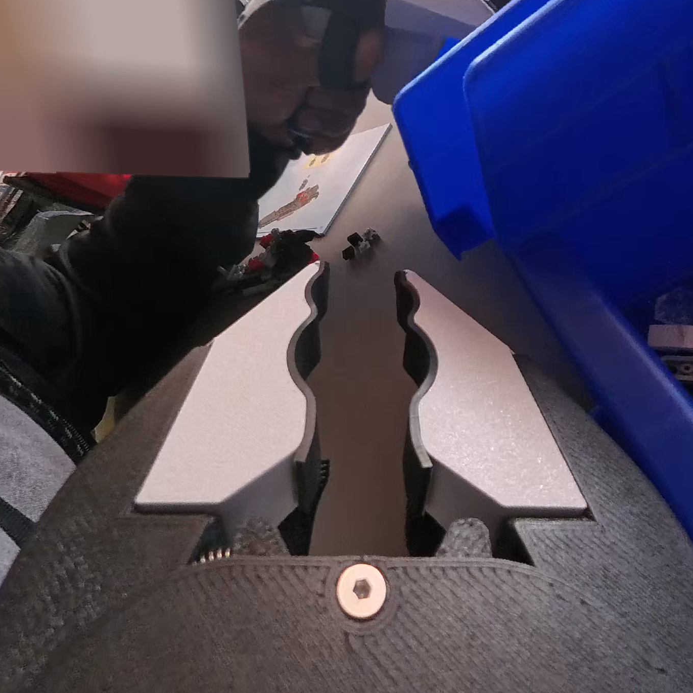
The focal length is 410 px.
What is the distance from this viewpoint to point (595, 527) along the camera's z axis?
0.209 feet

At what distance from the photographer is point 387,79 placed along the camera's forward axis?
21.8cm

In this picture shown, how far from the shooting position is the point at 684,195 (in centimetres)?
11.4

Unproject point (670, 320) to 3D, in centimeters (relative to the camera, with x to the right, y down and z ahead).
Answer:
(10.5, -0.9, 12.8)

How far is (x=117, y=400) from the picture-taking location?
15.95 inches

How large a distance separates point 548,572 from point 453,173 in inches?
4.88

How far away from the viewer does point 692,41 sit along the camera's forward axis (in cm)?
8.7

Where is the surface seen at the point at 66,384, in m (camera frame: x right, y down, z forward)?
(-0.199, 0.024, 0.308)

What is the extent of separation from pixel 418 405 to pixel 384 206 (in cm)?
23.6

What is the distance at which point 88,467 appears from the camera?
72mm

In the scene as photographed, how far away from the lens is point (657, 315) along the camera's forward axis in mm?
131

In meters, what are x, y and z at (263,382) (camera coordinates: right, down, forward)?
(-0.017, 0.007, 0.087)

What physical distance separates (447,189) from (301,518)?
157 mm

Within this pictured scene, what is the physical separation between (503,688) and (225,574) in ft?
0.111

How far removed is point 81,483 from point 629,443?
0.334ft

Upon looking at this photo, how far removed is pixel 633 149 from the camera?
105 mm

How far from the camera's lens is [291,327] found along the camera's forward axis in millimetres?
103

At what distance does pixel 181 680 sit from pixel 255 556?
0.049ft
